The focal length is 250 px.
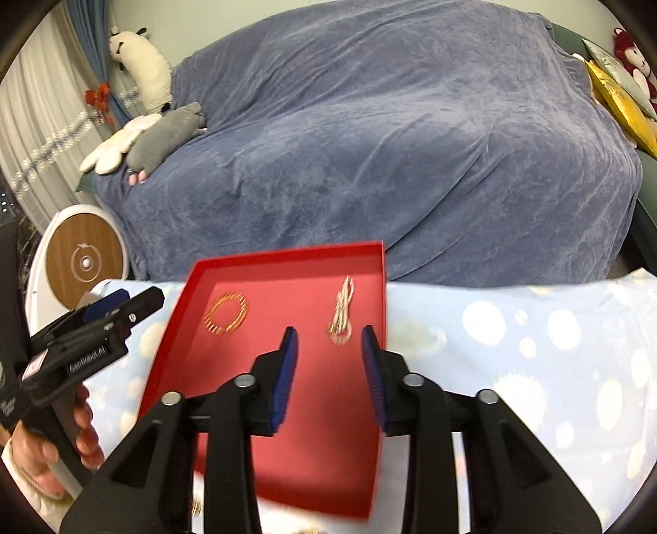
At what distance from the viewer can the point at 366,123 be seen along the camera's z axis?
1.887 feet

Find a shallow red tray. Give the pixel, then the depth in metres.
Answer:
[263, 270], 0.300 metres

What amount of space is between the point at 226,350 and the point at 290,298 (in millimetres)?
98

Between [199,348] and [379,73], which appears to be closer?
[199,348]

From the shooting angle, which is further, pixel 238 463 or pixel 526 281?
pixel 526 281

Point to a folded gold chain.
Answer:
[341, 315]

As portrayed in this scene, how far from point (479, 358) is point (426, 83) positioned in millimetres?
882

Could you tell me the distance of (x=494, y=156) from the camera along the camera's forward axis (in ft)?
1.575

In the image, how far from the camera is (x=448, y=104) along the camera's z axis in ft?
1.880

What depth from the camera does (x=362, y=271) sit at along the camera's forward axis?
0.910 ft

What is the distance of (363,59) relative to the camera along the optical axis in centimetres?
68.8

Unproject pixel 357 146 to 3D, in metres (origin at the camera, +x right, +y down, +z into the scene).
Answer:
(0.071, -0.293, 0.565)

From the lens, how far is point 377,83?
70.5 centimetres

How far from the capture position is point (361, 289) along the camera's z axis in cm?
27.2

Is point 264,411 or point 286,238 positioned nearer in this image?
point 264,411

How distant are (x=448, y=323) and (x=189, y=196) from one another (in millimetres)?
847

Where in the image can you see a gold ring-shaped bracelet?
(226, 314)

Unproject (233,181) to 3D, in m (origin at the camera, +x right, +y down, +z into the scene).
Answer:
(-0.288, -0.256, 0.692)

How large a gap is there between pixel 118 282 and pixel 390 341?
569 mm

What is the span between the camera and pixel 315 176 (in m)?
0.626
